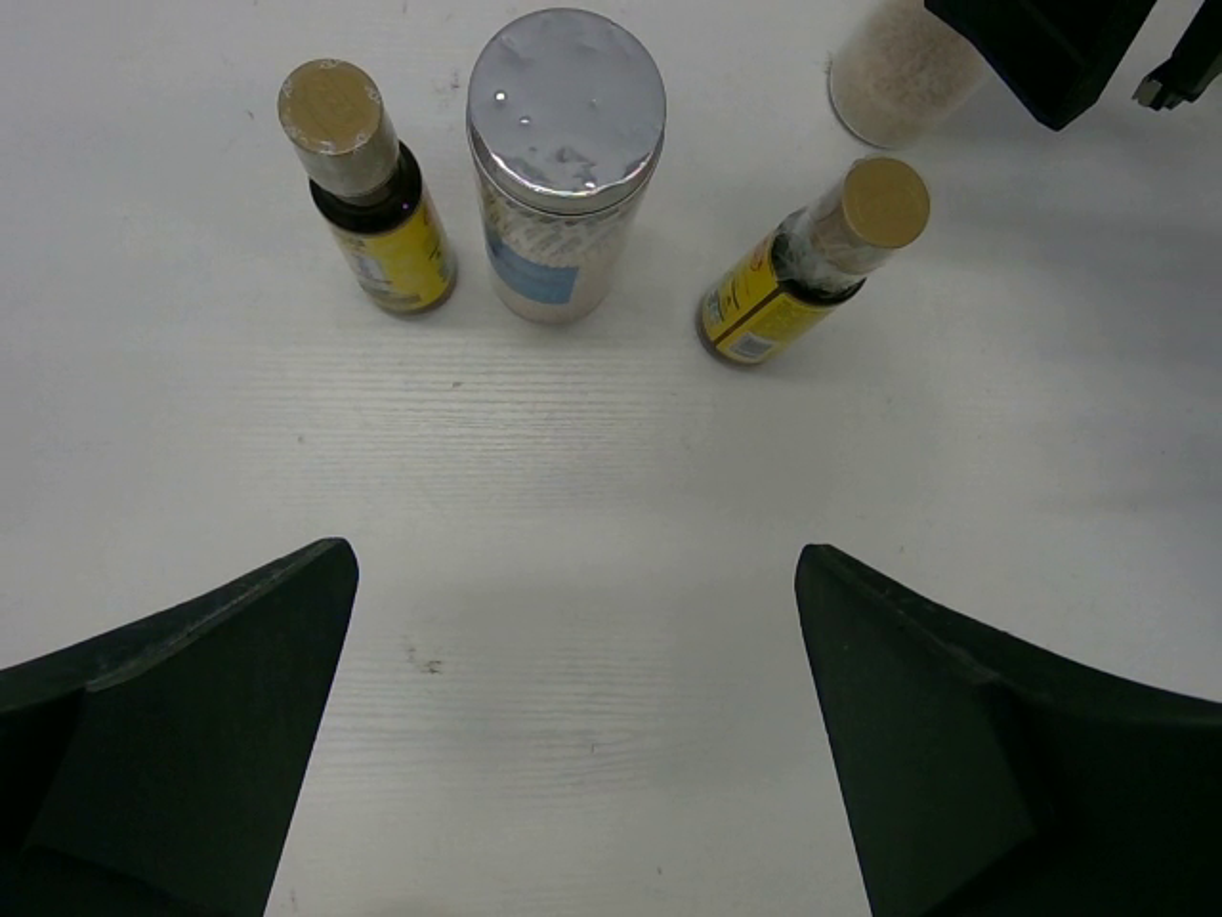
Side to side, the width of the yellow cap located at 333,115 is about 26 millimetres.
Checking the yellow label located at 753,319 against the silver-lidded bottle located at 566,96, the one with less depth is the silver-lidded bottle.
Seen from the camera, the yellow cap located at 333,115 lies at a depth of 198 millimetres.
